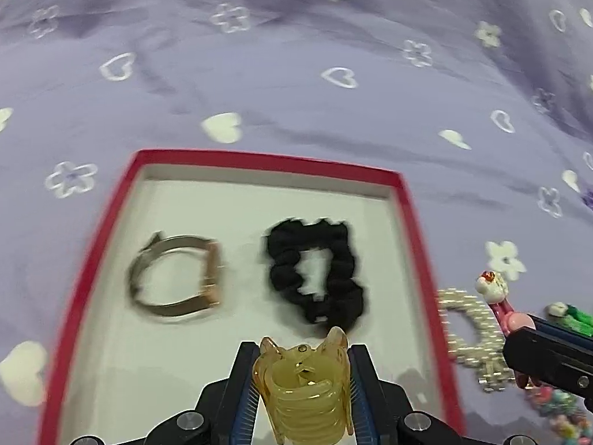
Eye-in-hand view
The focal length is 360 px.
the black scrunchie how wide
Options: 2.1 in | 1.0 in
2.1 in

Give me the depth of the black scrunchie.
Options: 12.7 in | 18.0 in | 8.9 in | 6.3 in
8.9 in

